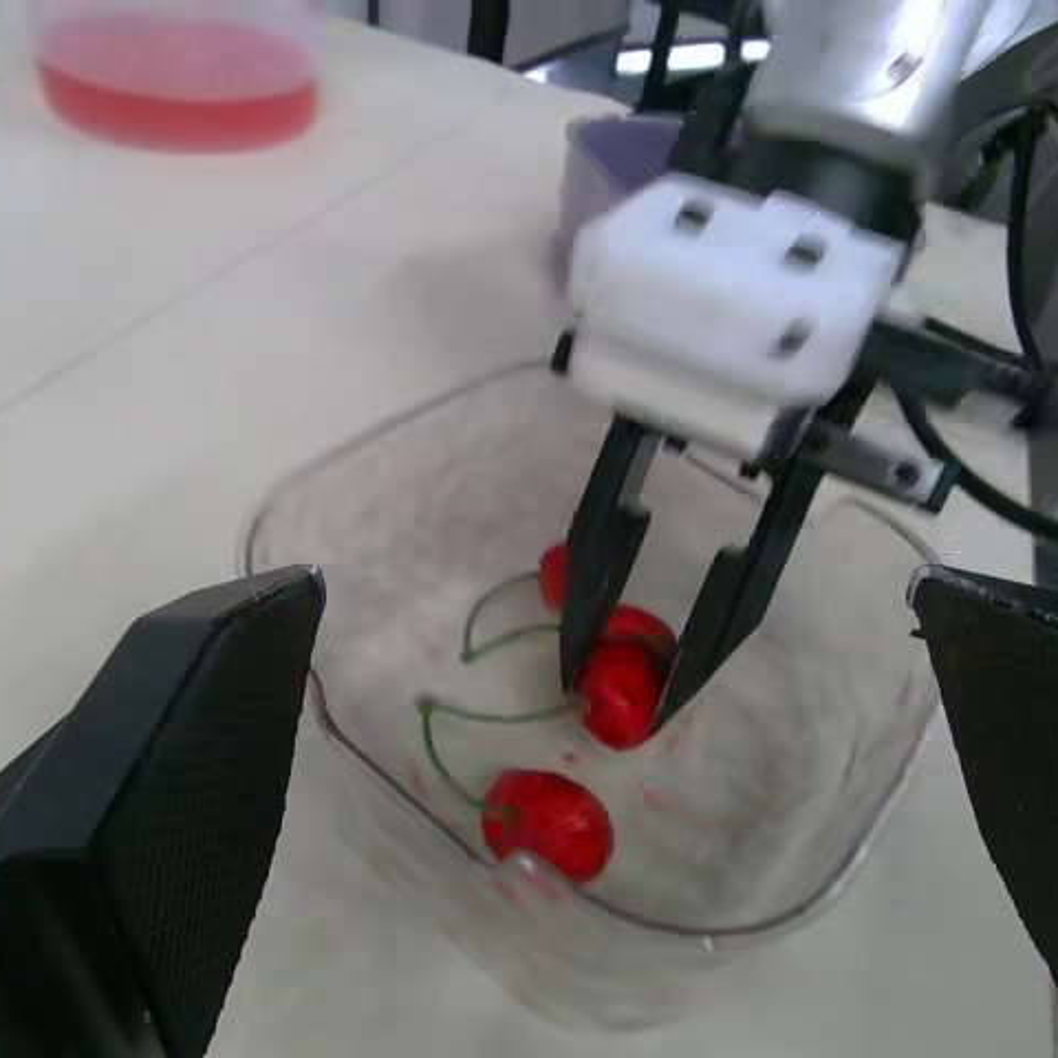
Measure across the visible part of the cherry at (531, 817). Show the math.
Actual size ≈ 3.3 cm
Opposite edges: (485, 803), (614, 842)
Size in the image = √((614 - 485)² + (842 - 803)²) = 135 px
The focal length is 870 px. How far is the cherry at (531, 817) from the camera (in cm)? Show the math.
Distance = focal length × actual size / size in the image = 870 × 3.3 / 135 = 21.3 cm
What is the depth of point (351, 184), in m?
0.50
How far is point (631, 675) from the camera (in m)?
0.25
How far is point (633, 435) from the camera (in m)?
0.22
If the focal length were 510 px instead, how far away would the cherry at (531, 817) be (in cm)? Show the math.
Distance = focal length × actual size / size in the image = 510 × 3.3 / 135 = 12.5 cm
